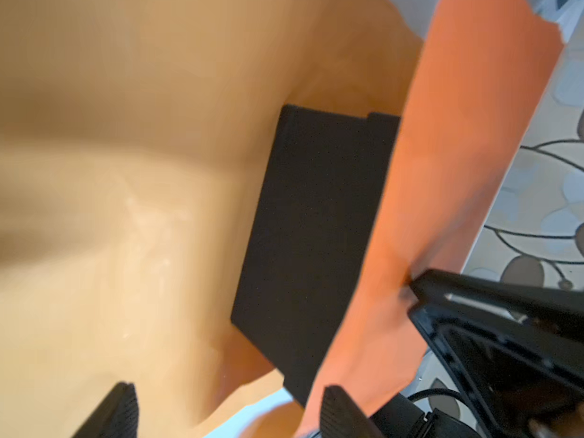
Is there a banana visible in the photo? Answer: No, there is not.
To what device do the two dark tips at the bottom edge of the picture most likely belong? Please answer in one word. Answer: Gripper
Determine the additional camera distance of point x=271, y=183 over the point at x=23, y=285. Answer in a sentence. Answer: Point x=271, y=183 sits deeper in the scene than the point at x=23, y=285, by 2.8in.
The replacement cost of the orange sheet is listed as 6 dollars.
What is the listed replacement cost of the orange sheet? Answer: 6 dollars
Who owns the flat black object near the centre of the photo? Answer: The photo cannot show that.
